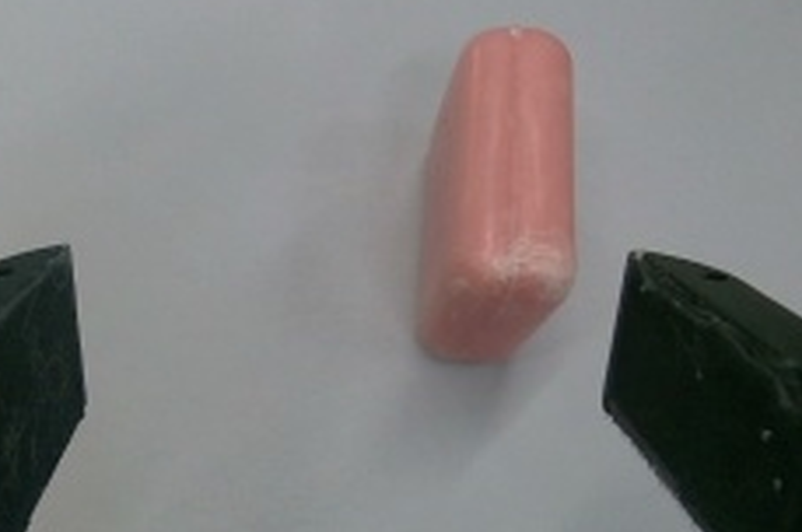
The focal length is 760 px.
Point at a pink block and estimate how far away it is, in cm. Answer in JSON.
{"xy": [499, 194], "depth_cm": 17.5}
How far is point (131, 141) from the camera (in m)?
0.242
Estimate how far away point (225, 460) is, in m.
0.204
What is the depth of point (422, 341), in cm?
21.3
